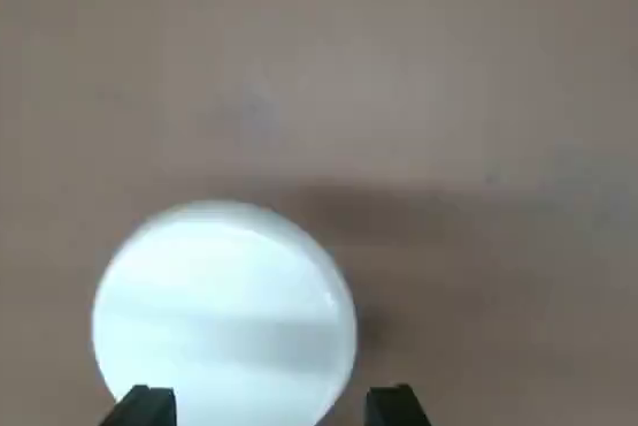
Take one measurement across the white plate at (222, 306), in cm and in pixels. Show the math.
Physical size: about 16.5 cm
Edges: (124, 245), (328, 410)
Size in pixels = sqrt((328 - 124)^2 + (410 - 245)^2) = 262 px
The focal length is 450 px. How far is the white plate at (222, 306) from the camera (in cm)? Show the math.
Depth = focal length * physical size / size in pixels = 450 * 16.5 / 262 = 28.3 cm
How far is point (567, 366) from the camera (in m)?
0.294
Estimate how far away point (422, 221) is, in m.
0.281
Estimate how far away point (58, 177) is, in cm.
30.0
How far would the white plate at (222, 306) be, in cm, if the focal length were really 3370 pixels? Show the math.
Depth = focal length * physical size / size in pixels = 3370 * 16.5 / 262 = 212.2 cm
